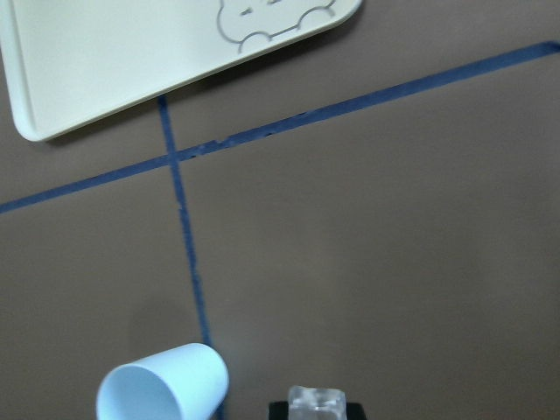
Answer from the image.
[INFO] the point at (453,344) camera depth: 29.4 cm.
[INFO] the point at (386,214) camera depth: 31.0 cm.
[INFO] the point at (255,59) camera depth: 34.7 cm.
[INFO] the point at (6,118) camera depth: 45.1 cm.
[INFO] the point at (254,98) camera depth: 34.7 cm.
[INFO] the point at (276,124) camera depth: 34.0 cm.
